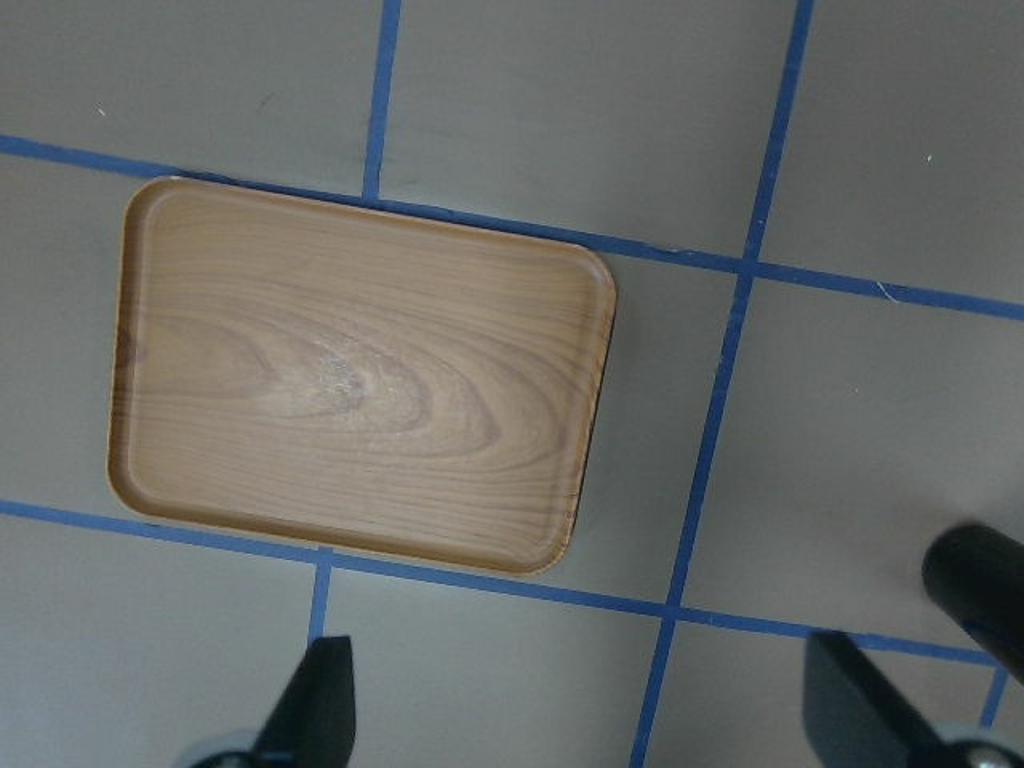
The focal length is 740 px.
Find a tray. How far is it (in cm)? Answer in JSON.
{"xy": [349, 376], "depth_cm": 48.5}
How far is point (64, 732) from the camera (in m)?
0.538
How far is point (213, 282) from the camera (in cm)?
47.4
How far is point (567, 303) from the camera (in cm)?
47.6
